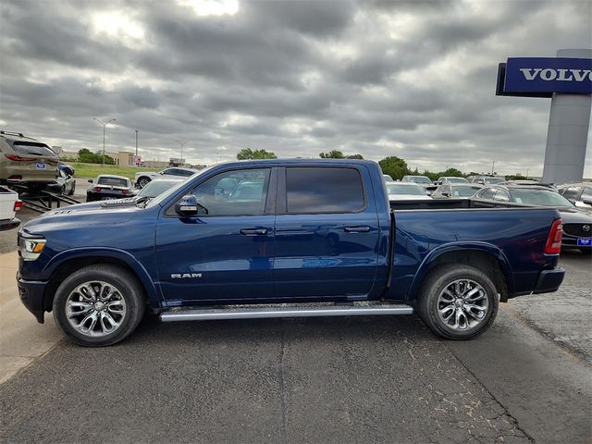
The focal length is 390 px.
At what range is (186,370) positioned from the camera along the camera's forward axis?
3500 mm

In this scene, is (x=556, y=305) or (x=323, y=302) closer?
(x=323, y=302)

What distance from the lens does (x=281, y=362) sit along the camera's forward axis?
12.0 ft

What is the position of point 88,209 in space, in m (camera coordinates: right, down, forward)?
(-2.24, -0.13, 4.25)

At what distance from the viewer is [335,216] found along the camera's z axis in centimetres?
403

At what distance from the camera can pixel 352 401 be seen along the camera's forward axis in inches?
120

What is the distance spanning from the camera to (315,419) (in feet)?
9.24

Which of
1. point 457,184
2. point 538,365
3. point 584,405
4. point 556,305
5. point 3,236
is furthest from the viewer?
point 457,184

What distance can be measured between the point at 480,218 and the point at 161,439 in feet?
11.6

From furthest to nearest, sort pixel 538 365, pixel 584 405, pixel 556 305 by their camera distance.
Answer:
pixel 556 305 → pixel 538 365 → pixel 584 405

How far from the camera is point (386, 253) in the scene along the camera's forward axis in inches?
160

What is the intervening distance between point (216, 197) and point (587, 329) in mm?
4538

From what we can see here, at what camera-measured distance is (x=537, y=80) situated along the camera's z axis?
2634cm

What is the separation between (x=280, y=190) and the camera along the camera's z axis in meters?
4.08

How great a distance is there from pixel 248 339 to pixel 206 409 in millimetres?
1249

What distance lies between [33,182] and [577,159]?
29670mm

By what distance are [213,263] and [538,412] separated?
2976 mm

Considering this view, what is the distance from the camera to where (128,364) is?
357 centimetres

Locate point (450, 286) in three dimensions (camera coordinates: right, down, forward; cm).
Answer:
(165, 68, 420)

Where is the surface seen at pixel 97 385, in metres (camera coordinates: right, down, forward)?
(-1.62, 1.34, 3.23)

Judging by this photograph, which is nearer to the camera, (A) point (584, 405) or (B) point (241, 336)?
(A) point (584, 405)

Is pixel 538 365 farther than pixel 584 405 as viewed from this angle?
Yes

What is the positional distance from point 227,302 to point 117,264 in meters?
1.15
